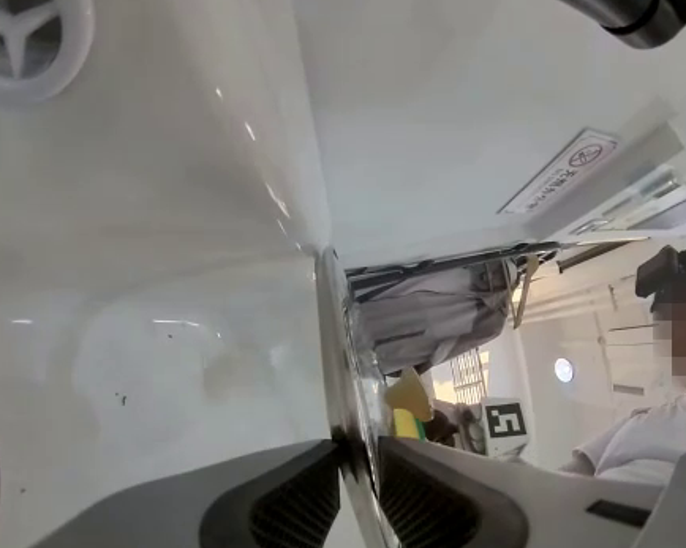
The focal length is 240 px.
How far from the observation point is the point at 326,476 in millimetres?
79

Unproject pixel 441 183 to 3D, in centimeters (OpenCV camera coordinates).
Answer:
(13.8, -13.2, 32.2)

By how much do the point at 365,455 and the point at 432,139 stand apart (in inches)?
11.41

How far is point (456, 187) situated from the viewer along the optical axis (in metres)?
0.333

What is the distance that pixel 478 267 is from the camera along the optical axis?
78.5 cm

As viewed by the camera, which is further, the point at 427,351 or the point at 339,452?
the point at 427,351

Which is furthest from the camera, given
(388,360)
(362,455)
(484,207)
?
(388,360)

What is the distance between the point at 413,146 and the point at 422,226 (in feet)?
0.697

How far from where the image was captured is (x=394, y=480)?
0.073m

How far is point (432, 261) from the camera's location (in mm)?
581

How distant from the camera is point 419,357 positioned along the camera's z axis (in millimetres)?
776

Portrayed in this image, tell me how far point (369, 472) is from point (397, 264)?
52.2 centimetres

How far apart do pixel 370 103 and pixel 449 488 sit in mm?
253

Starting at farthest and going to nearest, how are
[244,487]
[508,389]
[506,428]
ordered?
[508,389] > [506,428] > [244,487]

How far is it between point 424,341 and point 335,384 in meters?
0.757

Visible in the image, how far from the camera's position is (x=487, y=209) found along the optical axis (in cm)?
41.2

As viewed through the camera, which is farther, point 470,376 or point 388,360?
point 470,376

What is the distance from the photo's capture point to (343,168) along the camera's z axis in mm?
264

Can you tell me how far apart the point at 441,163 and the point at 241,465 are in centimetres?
34.0

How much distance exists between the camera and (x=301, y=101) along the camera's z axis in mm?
167

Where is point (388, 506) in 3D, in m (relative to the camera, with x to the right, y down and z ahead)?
(0.019, 0.103, 0.074)

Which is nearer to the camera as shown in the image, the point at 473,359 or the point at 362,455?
the point at 362,455

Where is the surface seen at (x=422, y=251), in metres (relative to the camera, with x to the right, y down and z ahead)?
(0.188, -0.056, 0.551)
